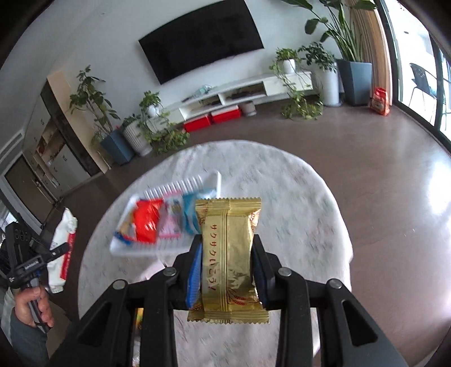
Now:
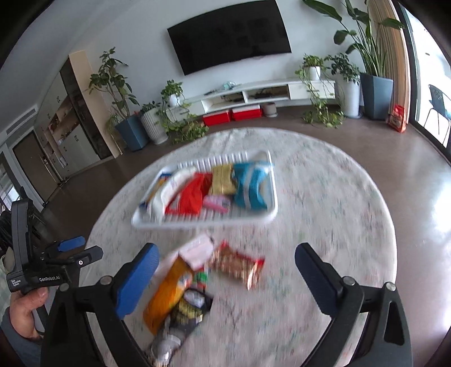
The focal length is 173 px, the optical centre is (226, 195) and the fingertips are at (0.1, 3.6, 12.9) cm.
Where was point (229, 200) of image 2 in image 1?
[179, 229]
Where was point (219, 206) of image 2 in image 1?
[173, 234]
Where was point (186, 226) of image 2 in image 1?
[148, 254]
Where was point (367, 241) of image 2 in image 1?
[310, 264]
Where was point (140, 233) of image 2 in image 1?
[119, 259]
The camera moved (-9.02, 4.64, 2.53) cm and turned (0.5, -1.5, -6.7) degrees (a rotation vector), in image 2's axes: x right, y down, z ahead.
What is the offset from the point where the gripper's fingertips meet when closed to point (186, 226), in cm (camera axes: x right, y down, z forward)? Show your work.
Same point in image 1: (148, 254)
Lens distortion: too large to triangulate
Depth by eye ~ 26.5 cm
Right of the camera ~ -6.3 cm
Down from the camera ~ 4.8 cm
From the fingertips = (right, down, depth) - fingertips = (-6.3, 4.8, 26.5) - (0.1, 3.6, 12.9) = (-6.4, 1.2, 13.6) cm
If I closed now, would that point be between the fingertips? no
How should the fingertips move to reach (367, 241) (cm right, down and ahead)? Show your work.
Same point in image 1: (310, 264)
Lens distortion: too large to triangulate
Depth by eye ~ 17.9 cm
Right of the camera ~ 20.2 cm
Down from the camera ~ 6.5 cm
From the fingertips = (right, down, depth) - fingertips = (20.2, 6.5, 17.9) - (0.1, 3.6, 12.9) = (20.1, 2.9, 5.0) cm
If I closed now, would that point be between the fingertips? no
